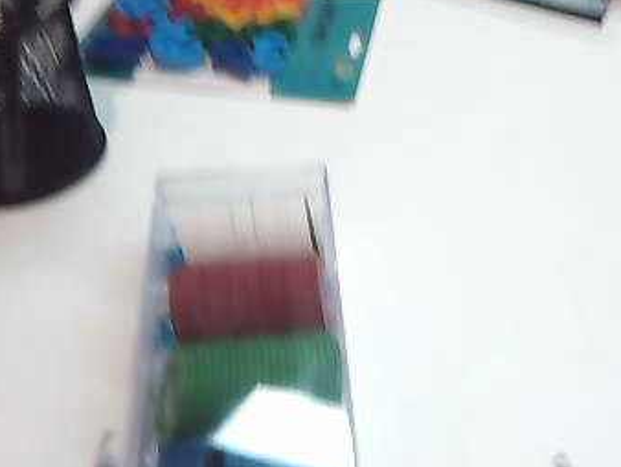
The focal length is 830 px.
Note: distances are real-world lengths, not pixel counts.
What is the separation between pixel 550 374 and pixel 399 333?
0.215ft

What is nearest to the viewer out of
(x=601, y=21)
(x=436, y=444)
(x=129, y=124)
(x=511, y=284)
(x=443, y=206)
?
(x=436, y=444)

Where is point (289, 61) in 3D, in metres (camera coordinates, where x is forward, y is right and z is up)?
(0.510, -0.013, 0.105)

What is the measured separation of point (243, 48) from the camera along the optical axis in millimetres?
504

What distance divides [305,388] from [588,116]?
26.3 cm

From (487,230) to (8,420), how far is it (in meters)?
0.220

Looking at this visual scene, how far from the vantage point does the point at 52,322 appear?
1.226 ft

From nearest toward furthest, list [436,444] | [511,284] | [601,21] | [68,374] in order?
[436,444] → [68,374] → [511,284] → [601,21]

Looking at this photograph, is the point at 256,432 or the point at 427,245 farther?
the point at 427,245

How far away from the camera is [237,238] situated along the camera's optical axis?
355 mm

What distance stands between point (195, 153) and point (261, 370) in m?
0.177

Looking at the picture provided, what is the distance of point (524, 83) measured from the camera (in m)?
0.492

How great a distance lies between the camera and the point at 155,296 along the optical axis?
1.109 ft

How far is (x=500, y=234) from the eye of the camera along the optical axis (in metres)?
0.402

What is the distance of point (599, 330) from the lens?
14.17 inches

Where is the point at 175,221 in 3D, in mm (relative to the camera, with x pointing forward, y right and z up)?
(361, -56, 5)

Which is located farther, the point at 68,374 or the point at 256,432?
the point at 68,374

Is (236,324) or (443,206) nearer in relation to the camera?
(236,324)

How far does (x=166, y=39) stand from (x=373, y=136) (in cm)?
14.7

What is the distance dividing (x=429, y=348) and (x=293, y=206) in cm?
8.4

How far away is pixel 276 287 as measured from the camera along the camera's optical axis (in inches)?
13.05

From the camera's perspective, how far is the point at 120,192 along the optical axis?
431 millimetres

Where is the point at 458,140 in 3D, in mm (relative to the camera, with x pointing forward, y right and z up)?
(455, 82, 51)
